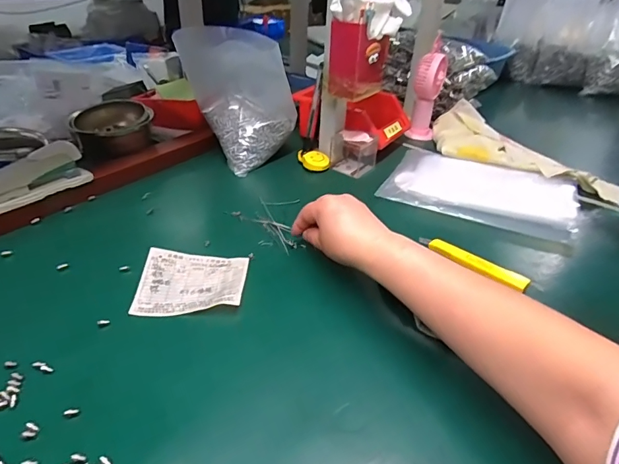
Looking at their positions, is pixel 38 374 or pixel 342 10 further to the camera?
pixel 342 10

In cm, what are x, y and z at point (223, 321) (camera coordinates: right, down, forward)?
(-8.4, 8.8, 41.1)

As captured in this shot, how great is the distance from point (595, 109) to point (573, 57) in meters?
0.19

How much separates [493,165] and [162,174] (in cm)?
51.1

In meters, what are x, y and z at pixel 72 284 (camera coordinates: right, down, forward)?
(-0.252, 0.056, 0.449)

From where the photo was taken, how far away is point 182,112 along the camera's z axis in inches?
29.00

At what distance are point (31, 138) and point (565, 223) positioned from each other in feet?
2.39

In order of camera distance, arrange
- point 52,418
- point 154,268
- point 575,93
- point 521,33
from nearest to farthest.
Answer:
1. point 52,418
2. point 154,268
3. point 575,93
4. point 521,33

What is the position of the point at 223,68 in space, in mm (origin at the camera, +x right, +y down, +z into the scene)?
(-128, -244, 629)

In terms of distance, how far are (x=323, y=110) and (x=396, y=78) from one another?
346mm

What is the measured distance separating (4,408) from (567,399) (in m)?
0.40

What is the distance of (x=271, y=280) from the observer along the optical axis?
18.03 inches

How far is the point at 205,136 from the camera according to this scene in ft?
2.31

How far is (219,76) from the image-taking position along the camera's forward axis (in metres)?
0.64

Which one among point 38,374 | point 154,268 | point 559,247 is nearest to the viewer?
point 38,374

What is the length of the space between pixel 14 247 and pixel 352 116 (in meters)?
0.51

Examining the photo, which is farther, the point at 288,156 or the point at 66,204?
the point at 288,156

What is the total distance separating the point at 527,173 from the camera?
640mm

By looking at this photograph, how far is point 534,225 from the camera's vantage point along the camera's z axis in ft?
1.79

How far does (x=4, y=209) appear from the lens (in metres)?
0.50

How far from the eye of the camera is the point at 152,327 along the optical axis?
40.1cm

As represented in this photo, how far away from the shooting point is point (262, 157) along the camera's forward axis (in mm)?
676

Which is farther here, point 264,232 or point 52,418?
point 264,232
